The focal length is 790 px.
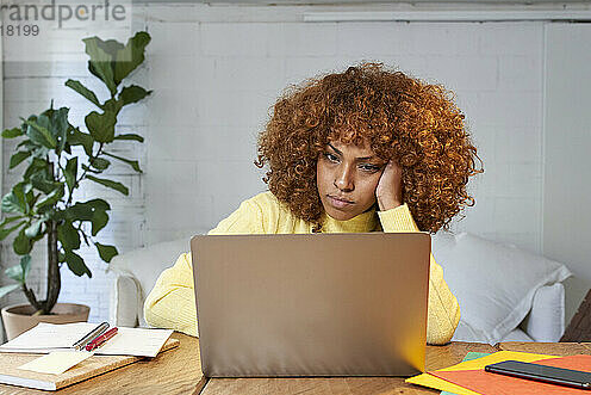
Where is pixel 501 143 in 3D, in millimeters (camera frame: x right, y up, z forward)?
(1056, 276, 4054)

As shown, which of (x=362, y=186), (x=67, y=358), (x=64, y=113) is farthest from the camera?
(x=64, y=113)

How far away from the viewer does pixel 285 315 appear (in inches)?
51.4

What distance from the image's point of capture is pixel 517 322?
3465 millimetres

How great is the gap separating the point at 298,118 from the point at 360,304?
0.81 m

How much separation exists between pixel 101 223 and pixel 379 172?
218 cm

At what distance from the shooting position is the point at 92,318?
4247 millimetres

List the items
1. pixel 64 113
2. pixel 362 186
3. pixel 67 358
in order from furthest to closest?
1. pixel 64 113
2. pixel 362 186
3. pixel 67 358

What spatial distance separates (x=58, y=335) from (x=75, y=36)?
2.95 m

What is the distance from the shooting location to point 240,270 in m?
1.30

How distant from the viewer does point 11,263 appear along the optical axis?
4.28m

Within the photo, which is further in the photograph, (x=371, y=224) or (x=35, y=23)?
(x=35, y=23)

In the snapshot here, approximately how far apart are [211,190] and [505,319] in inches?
64.1

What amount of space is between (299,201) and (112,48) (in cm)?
224

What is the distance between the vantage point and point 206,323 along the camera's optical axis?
132 centimetres

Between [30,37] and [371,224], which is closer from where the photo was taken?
[371,224]

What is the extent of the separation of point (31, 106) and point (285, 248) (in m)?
3.30

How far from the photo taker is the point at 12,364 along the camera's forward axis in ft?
4.59

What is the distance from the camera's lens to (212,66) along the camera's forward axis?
163 inches

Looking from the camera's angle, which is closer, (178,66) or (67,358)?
(67,358)

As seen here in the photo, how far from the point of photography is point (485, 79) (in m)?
4.05

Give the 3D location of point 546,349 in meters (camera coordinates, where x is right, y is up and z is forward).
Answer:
(0.53, -0.32, 1.65)

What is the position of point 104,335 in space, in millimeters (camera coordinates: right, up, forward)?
(-383, -277, 1588)
